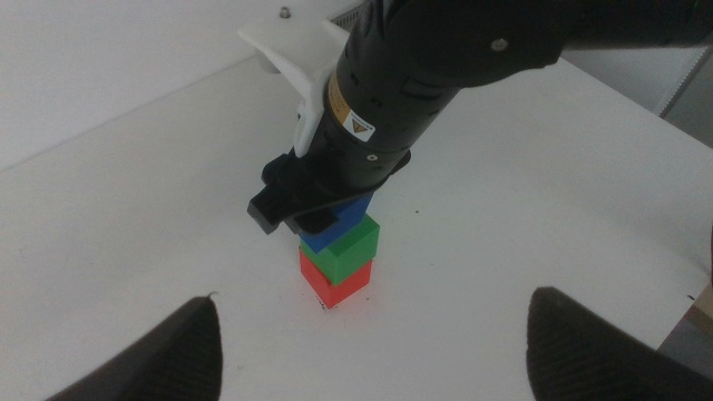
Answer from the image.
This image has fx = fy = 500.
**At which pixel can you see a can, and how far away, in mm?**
I can't spot any can.

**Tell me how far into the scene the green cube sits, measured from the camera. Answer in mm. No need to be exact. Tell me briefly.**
Roughly 416 millimetres.

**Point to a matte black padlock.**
I'd need a view that shows the matte black padlock, and this one doesn't.

